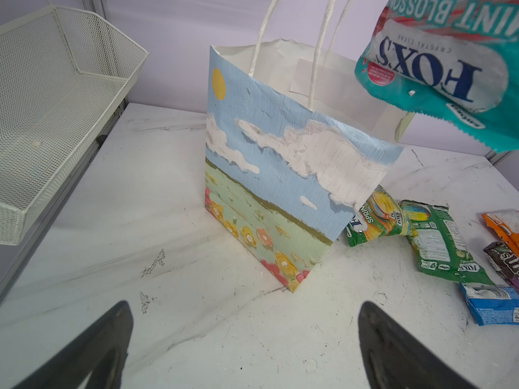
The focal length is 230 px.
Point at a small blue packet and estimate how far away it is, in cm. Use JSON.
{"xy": [496, 305], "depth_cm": 37.7}
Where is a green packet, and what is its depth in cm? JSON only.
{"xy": [438, 243], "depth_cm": 42.8}
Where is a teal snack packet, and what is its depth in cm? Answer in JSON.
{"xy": [465, 58], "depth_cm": 12.3}
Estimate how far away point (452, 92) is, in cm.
13.2
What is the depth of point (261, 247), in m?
0.35
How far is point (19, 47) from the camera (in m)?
0.30
